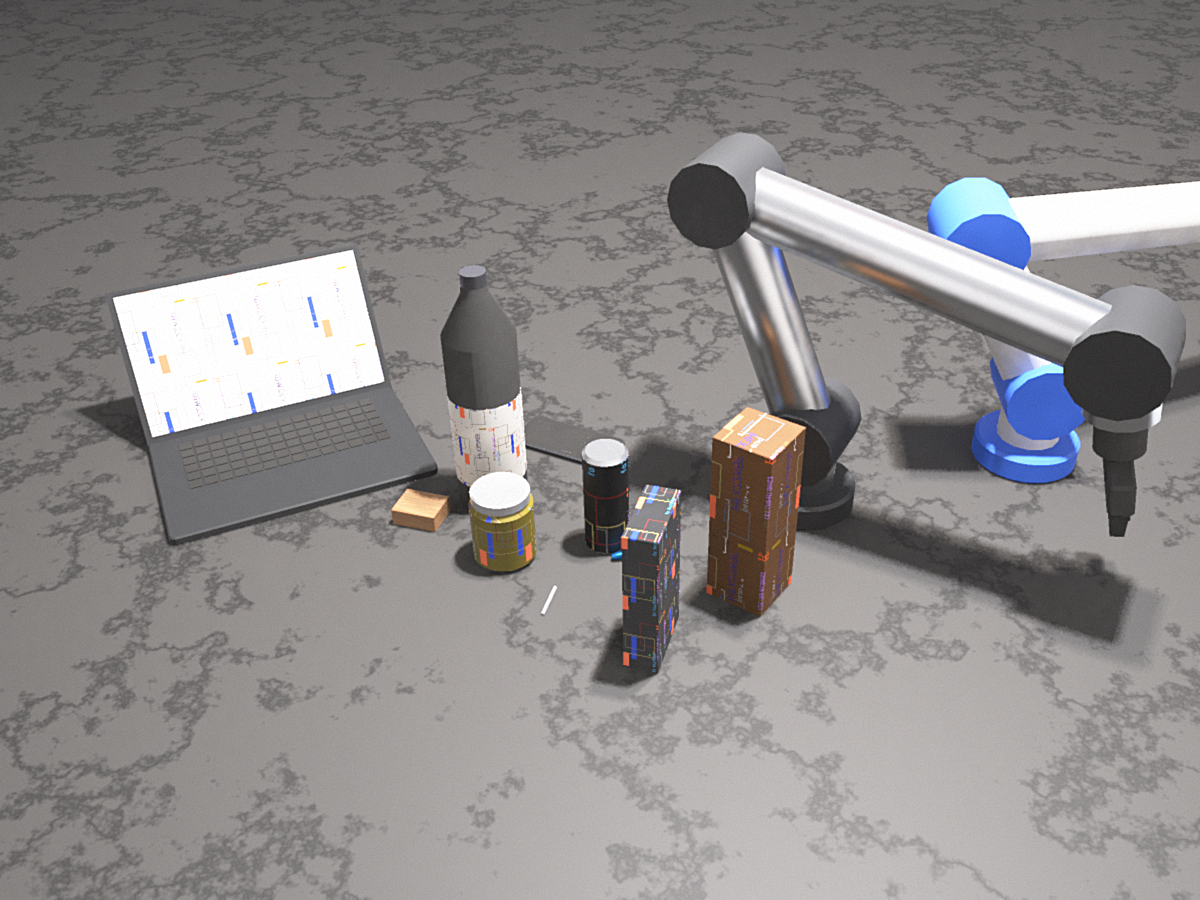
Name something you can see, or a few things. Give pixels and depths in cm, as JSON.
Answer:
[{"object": "bottle", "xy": [482, 385], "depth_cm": 130.8}, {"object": "can", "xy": [605, 494], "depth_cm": 129.4}]

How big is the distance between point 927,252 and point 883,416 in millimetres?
461

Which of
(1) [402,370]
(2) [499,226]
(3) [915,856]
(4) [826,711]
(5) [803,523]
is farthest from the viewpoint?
(2) [499,226]

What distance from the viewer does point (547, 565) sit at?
4.379 ft

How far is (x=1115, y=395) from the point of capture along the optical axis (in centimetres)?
108.6

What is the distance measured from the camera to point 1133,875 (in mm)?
980

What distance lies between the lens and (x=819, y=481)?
1330 mm

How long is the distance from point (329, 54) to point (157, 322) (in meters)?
1.83

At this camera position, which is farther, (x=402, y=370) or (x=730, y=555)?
(x=402, y=370)

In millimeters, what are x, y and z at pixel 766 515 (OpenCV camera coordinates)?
(171, 67, 1175)

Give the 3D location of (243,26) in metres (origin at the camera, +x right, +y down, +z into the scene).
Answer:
(-1.055, -1.254, 3.382)

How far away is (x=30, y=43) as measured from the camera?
328.3 cm

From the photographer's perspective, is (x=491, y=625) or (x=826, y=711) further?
(x=491, y=625)

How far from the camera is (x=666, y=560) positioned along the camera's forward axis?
3.732 feet

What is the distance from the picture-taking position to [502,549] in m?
1.30

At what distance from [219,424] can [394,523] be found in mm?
343

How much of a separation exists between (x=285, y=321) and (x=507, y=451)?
0.43 metres

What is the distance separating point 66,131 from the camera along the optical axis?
2.64 meters
